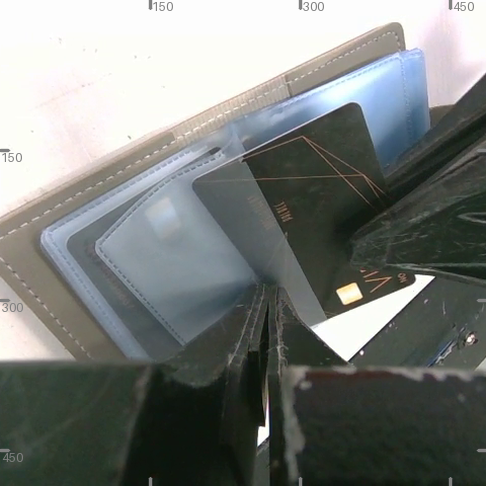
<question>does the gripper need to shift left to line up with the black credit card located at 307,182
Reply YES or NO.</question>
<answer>NO.</answer>
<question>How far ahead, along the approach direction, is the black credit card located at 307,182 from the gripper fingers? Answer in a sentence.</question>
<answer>Looking down the gripper's axis, the fingertips are behind the black credit card located at 307,182 by 0.013 meters.</answer>
